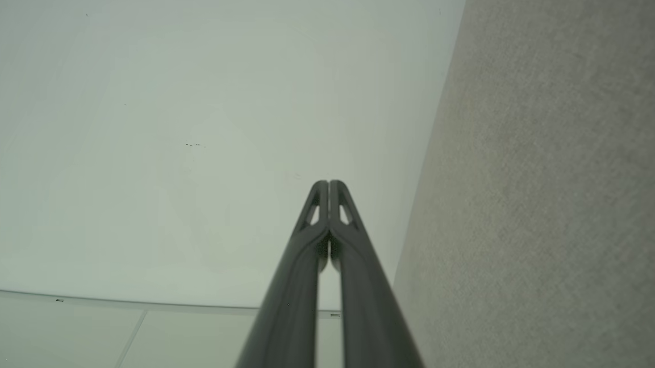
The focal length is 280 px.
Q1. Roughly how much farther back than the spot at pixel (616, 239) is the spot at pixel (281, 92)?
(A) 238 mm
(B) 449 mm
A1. B

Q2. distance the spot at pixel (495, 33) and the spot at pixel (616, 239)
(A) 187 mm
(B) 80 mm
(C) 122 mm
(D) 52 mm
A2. A

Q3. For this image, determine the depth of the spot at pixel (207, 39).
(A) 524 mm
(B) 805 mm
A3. A

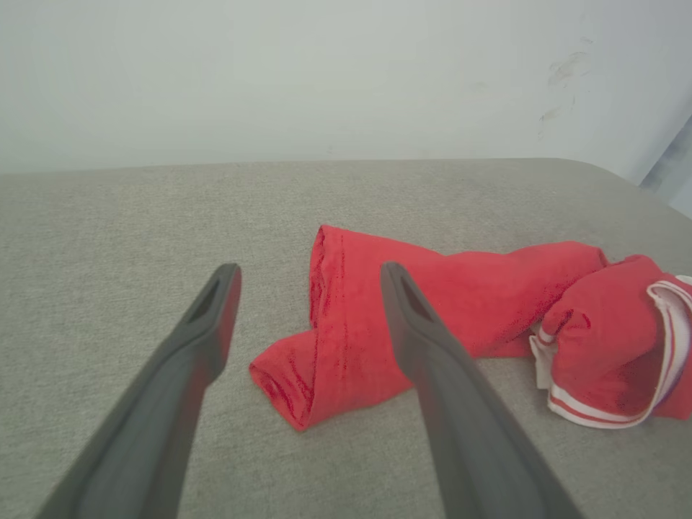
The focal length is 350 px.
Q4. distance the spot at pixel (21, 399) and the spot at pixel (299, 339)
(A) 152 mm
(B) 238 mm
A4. A

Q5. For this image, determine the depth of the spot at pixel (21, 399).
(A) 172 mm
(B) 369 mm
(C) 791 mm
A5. A

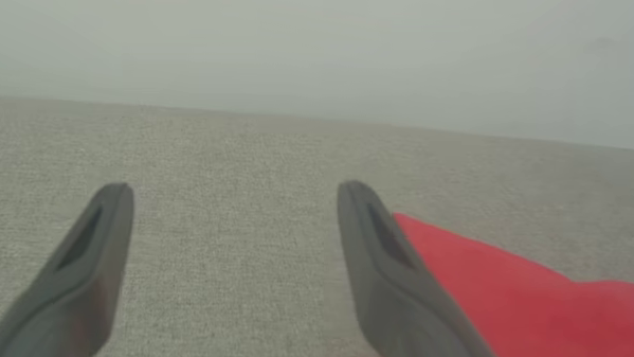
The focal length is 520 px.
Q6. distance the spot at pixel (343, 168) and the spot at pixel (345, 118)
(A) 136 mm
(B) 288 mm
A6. B

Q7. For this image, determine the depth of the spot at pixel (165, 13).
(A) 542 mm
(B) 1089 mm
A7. A

